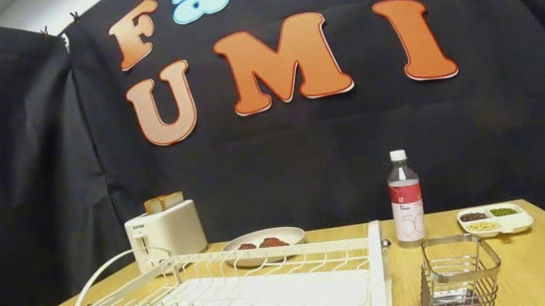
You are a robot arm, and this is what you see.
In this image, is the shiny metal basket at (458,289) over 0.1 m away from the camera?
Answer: Yep.
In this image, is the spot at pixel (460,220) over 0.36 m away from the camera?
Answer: Yep.
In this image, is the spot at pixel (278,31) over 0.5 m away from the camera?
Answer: Yep.
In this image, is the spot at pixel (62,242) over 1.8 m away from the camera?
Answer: Nope.
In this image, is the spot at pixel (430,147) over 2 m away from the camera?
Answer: Nope.
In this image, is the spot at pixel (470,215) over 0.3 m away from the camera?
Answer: Yep.
